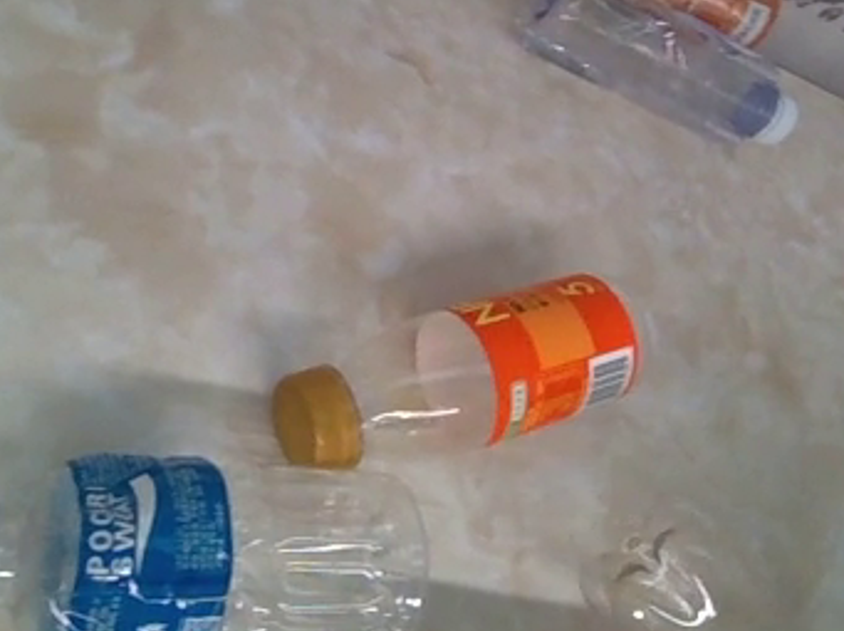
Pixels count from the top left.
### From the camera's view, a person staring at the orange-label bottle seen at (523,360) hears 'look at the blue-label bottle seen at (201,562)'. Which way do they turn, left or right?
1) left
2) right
1)

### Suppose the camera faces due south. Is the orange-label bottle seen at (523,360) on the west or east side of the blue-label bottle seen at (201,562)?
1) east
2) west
2)

